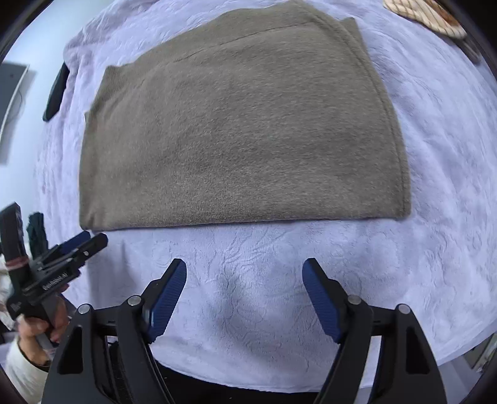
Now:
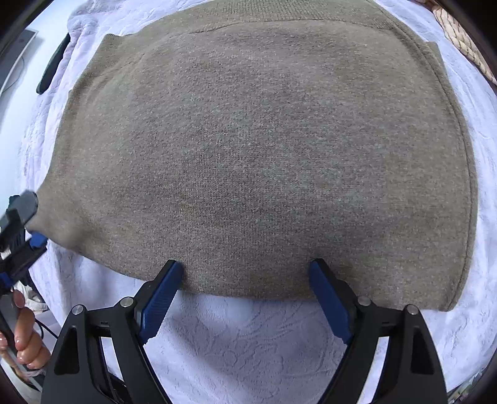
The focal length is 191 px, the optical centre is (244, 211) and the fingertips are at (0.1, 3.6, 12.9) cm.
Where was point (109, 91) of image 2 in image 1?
[122, 108]
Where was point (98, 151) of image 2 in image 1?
[121, 149]
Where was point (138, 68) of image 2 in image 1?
[142, 90]
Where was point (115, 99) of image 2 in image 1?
[128, 113]
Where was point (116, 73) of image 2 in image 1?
[125, 95]
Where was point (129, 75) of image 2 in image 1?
[136, 95]
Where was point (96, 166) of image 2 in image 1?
[121, 158]
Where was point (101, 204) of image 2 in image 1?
[126, 183]
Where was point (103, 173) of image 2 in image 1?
[127, 161]
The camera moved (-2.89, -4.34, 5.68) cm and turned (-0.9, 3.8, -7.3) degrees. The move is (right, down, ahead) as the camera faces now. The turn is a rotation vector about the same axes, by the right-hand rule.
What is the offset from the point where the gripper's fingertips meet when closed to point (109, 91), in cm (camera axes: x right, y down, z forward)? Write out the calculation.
Match in image 1: (122, 108)
Lens distortion: too large to triangulate
Depth ≈ 14.6 cm
Right of the camera ≈ -15.6 cm
Down from the camera ≈ -13.9 cm
Offset = (right, down, depth) - fingertips = (-15.6, -13.9, 14.6) - (0.1, 3.6, 12.9) = (-15.7, -17.5, 1.7) cm
Would the fingertips close on that exact spot? no
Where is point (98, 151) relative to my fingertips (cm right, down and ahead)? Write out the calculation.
Match in image 1: (121, 149)
Lens distortion: too large to triangulate
Depth ≈ 14.3 cm
Right of the camera ≈ -14.6 cm
Down from the camera ≈ -6.0 cm
Offset = (right, down, depth) - fingertips = (-14.6, -6.0, 14.3) - (0.1, 3.6, 12.9) = (-14.7, -9.6, 1.4) cm
Would the fingertips close on that exact spot? no
